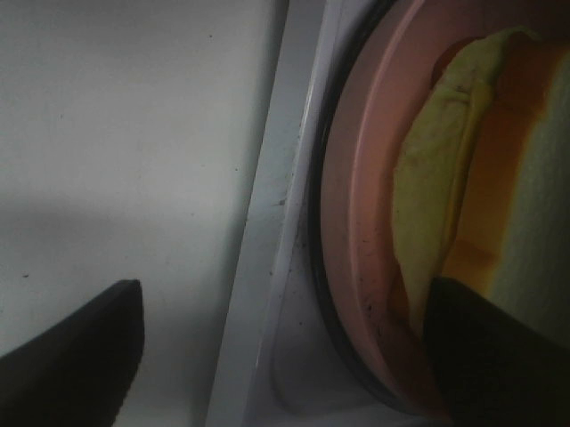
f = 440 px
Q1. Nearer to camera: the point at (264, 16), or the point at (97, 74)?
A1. point at (97, 74)

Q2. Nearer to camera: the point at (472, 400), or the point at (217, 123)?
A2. point at (472, 400)

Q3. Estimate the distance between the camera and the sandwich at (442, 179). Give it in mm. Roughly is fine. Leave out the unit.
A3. 191

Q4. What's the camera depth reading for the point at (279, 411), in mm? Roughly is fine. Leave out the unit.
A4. 196

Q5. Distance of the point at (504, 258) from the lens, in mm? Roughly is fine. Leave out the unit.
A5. 184

